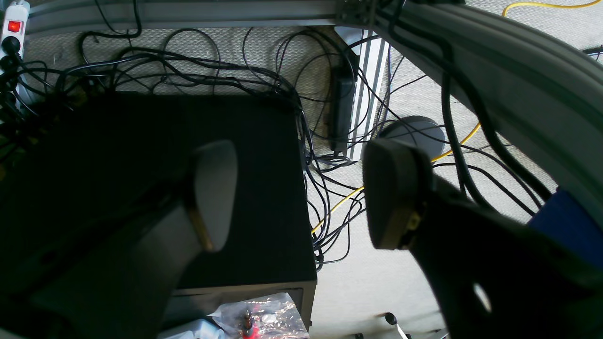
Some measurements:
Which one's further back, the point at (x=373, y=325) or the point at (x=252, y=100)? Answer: the point at (x=373, y=325)
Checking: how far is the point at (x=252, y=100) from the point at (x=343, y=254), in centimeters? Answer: roughly 63.1 cm
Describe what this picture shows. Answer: Two dark gripper fingers reach over a large black surface and a tangle of mostly black cables, with metal frame pieces along the top and right and a clear plastic bag at the bottom.
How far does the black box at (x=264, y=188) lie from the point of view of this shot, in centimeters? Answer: roughly 40.0 cm
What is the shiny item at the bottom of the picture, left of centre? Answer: A clear, crinkled plastic bag
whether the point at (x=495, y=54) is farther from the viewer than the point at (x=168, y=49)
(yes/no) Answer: no
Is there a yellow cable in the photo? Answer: Yes, a thin yellow cable runs among the black ones.
